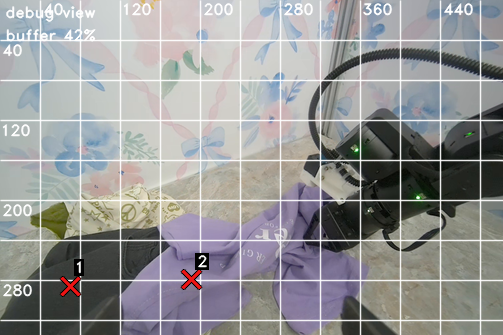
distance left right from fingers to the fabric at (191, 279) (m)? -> left: 0.043 meters
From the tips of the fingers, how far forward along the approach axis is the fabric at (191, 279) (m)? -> approximately 0.128 meters
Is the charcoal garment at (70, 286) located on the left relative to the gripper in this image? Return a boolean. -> true
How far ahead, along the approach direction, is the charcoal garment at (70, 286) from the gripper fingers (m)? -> approximately 0.146 meters
